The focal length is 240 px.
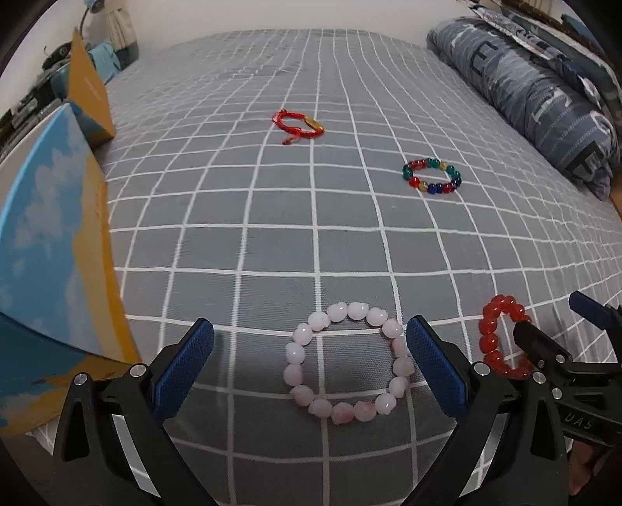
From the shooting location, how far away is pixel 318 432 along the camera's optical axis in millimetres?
99

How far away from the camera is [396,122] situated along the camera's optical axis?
288 millimetres

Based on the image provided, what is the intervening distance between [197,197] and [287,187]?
3.04 inches

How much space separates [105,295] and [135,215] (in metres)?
0.085

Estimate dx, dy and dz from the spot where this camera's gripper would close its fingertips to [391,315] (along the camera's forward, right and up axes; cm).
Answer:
(0.7, 5.1, -0.2)

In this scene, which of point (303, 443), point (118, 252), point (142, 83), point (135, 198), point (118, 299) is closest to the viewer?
point (303, 443)

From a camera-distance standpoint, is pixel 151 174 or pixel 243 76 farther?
pixel 243 76

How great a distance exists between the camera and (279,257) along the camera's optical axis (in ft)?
0.513

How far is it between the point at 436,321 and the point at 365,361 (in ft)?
0.182

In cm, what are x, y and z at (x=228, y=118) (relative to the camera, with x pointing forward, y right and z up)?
(27.5, -11.1, 18.6)

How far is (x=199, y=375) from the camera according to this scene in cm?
11.3

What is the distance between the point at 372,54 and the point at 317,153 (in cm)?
72.3

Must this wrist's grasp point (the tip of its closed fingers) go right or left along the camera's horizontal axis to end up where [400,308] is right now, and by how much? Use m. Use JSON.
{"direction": "right", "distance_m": 0.058}

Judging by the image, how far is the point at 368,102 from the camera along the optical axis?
1.091 feet

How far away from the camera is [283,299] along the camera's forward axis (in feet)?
0.465

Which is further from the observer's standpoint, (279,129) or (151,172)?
(279,129)

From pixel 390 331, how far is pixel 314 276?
0.189ft

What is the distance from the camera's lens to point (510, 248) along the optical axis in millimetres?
172

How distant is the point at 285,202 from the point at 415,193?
0.118m

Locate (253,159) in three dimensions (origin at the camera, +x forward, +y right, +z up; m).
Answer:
(0.213, -0.054, 0.092)

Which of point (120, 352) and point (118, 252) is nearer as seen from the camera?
point (120, 352)

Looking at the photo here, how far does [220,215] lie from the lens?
17.3 cm

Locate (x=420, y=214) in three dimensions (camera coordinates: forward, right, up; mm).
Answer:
(184, 94, 34)

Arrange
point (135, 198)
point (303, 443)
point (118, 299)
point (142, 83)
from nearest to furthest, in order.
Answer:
point (303, 443) < point (118, 299) < point (135, 198) < point (142, 83)

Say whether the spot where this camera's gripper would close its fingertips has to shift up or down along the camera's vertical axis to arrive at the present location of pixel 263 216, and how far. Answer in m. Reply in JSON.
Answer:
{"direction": "up", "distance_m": 0.064}

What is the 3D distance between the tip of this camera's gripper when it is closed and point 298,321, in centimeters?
0.8

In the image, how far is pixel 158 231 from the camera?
16.4 cm
